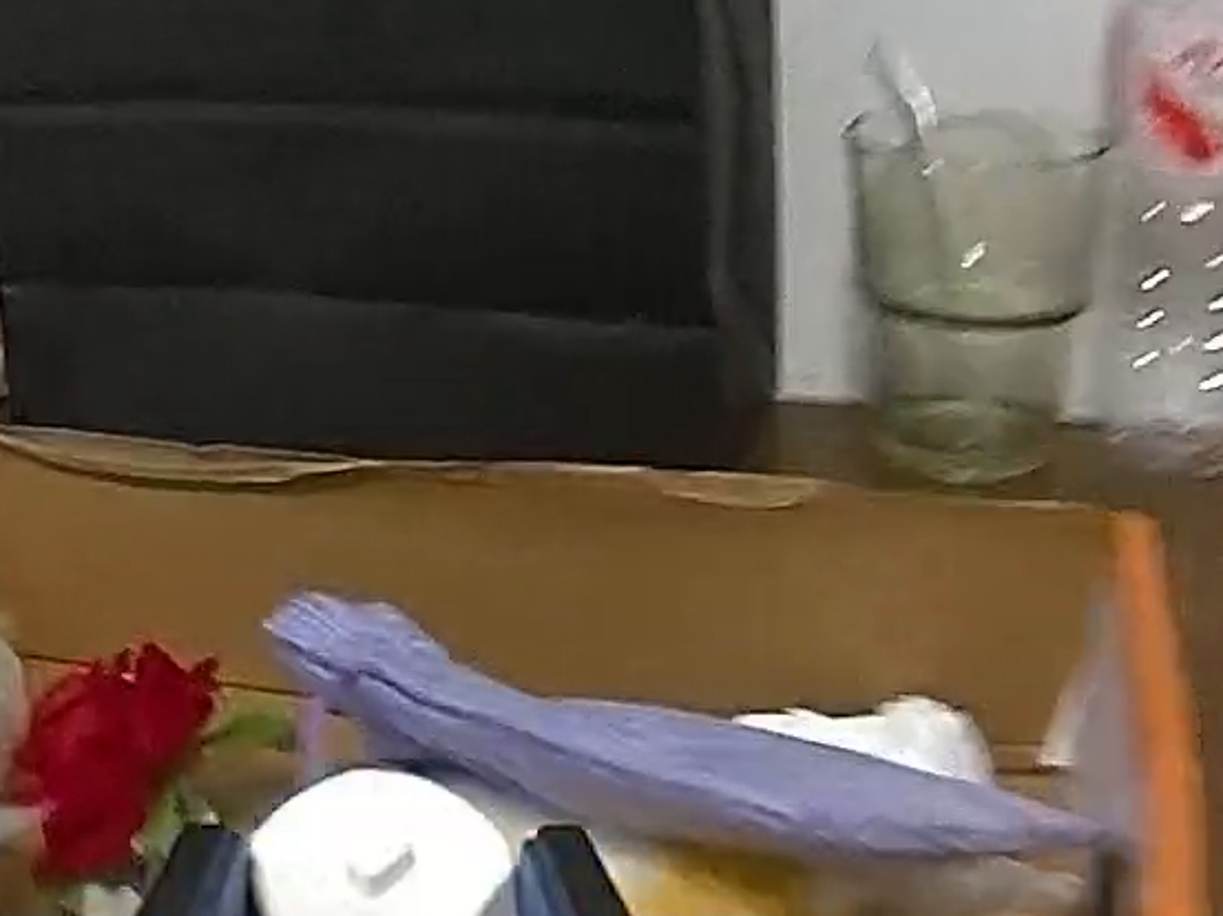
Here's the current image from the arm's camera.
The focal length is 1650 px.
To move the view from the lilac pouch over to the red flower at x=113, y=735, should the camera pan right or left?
left
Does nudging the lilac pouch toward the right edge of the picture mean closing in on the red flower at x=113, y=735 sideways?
no
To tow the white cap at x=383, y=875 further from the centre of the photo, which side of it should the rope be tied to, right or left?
left
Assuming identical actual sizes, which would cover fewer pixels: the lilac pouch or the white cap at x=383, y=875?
the lilac pouch
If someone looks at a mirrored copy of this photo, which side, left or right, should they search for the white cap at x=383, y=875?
right
